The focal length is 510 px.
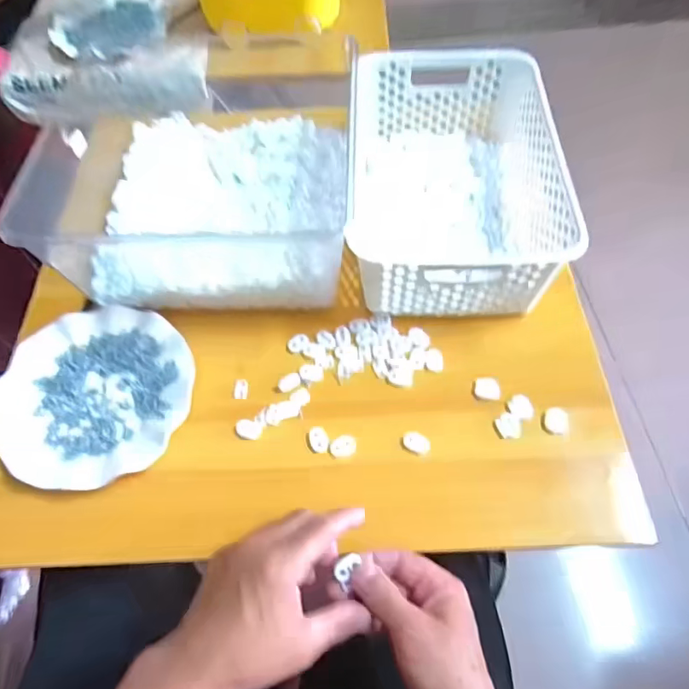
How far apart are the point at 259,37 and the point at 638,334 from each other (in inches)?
52.22

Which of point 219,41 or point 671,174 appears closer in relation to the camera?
point 219,41

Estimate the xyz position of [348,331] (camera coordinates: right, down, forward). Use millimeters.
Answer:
(4, -14, 525)

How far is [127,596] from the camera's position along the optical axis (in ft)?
1.649

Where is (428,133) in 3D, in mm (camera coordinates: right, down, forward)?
(108, -272, 655)

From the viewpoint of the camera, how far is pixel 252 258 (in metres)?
0.515

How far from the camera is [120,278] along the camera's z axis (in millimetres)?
520

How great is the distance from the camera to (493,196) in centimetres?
58.1

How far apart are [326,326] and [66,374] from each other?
26.3cm

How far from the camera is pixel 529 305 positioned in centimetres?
51.3

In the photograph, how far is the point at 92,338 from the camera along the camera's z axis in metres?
0.520

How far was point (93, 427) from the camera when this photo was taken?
1.572 feet

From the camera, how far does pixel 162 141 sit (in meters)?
0.631

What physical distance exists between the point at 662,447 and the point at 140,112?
1588 millimetres

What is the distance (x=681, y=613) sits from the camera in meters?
0.872

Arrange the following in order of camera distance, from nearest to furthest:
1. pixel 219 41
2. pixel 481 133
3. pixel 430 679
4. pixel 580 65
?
pixel 430 679, pixel 481 133, pixel 219 41, pixel 580 65

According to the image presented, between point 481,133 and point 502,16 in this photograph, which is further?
point 502,16

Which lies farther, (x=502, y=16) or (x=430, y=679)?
(x=502, y=16)

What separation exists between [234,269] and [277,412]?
14.9 centimetres

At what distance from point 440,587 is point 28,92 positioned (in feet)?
2.927

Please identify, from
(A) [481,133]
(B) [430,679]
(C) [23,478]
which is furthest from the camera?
(A) [481,133]

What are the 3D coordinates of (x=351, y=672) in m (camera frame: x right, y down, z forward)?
(0.006, 0.282, 0.437)

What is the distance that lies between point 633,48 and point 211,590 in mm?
1693
